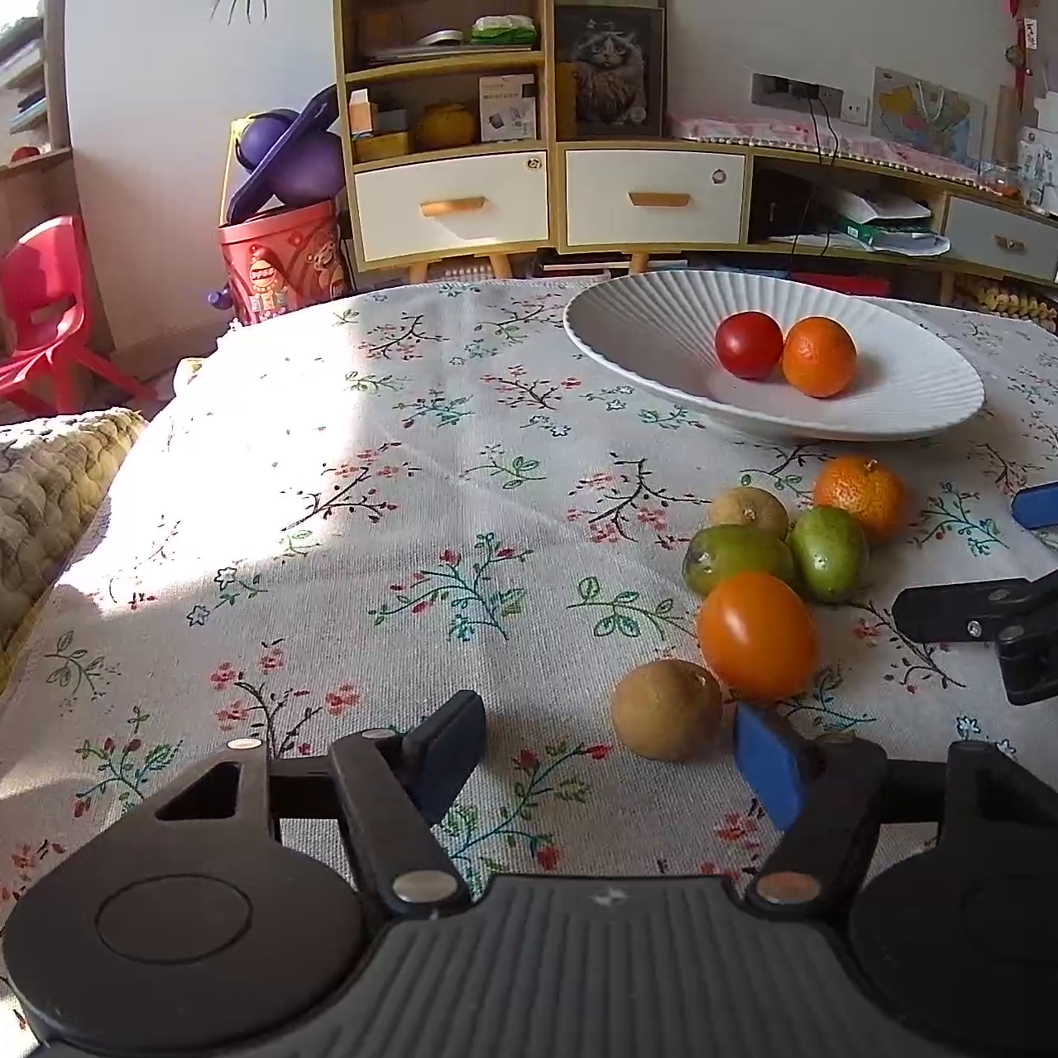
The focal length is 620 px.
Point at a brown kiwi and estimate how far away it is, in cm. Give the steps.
Position in the image: (667, 710)
Edges: (662, 660), (673, 761)
Size in pixels = sqrt((673 - 662)**2 + (761 - 660)**2) = 102 px
Real size ~ 2.6 cm
Depth = focal length * real size / size in pixels = 620 * 2.6 / 102 = 15.8 cm
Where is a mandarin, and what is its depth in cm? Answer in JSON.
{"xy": [859, 496], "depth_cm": 20.7}
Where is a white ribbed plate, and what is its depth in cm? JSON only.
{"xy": [917, 389], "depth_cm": 27.7}
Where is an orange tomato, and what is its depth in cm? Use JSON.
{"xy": [756, 635], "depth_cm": 15.8}
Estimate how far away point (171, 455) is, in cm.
25.4
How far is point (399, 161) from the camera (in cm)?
89.7
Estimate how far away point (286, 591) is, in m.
0.19
